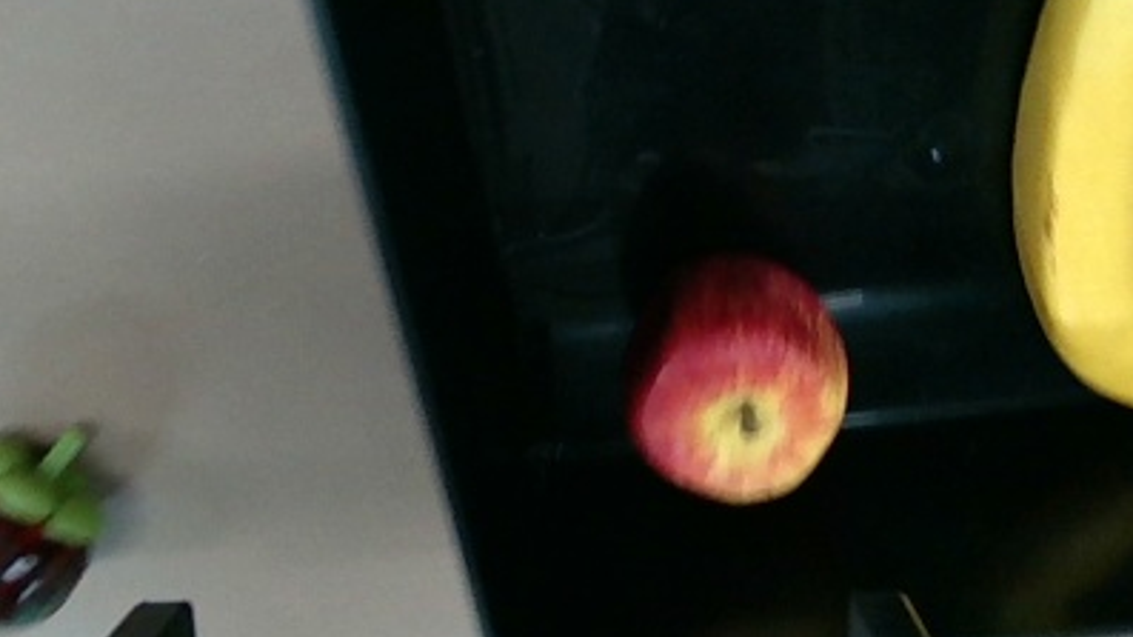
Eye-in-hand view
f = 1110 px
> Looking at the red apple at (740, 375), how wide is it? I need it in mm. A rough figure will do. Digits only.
63
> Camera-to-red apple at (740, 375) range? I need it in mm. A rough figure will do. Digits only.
322
